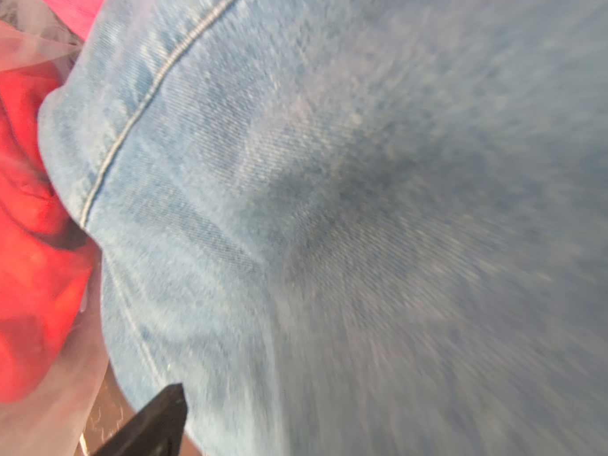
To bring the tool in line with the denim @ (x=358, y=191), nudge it right.
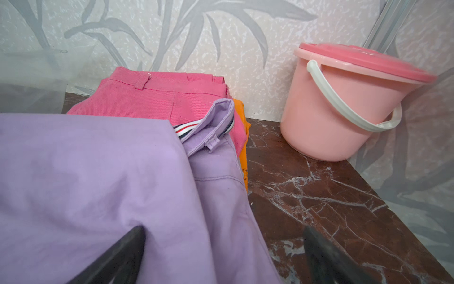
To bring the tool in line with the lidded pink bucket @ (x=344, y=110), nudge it right.
